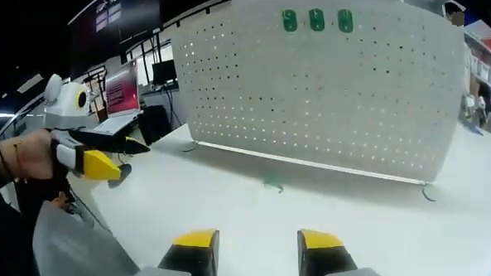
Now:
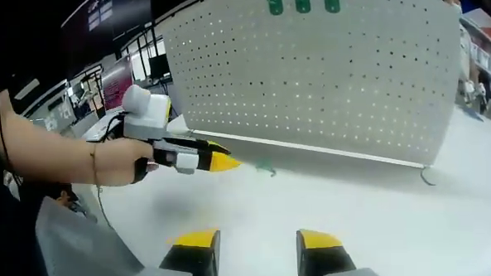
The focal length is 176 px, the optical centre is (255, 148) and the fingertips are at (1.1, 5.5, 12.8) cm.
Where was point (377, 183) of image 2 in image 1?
[378, 199]
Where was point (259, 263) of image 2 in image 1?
[259, 271]
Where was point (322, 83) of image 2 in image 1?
[329, 100]
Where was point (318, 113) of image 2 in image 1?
[323, 130]
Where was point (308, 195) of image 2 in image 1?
[310, 210]
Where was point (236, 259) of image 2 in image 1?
[235, 268]
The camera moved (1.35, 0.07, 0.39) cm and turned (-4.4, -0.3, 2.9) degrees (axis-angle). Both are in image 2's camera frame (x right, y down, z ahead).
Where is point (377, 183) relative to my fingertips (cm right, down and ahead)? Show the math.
Match in image 1: (378, 199)
Lens distortion: too large to triangulate
Depth ≈ 27.2 cm
Right of the camera ≈ 23.2 cm
Down from the camera ≈ 6.6 cm
From the fingertips = (right, down, depth) - fingertips = (23.2, 6.6, 27.2) - (1.1, 5.5, 12.8) = (22.1, 1.1, 14.4) cm
Is that point where the fingertips would close? no
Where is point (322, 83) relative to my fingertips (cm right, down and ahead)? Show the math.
Match in image 1: (329, 100)
Lens distortion: too large to triangulate
Depth ≈ 29.5 cm
Right of the camera ≈ 12.5 cm
Down from the camera ≈ -12.3 cm
From the fingertips = (right, down, depth) - fingertips = (12.5, -12.3, 29.5) - (1.1, 5.5, 12.8) = (11.4, -17.8, 16.7) cm
Is that point where the fingertips would close? no
